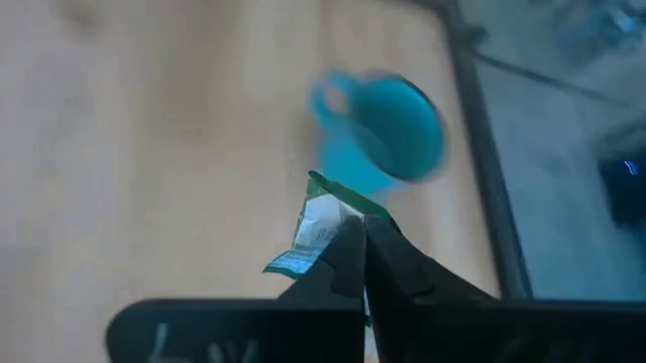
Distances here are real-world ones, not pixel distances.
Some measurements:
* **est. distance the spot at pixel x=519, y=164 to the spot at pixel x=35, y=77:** 232.2 centimeters
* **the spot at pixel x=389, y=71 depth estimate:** 47.1 centimeters
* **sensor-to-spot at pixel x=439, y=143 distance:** 33.0 centimeters
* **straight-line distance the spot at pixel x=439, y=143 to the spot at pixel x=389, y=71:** 18.7 centimeters
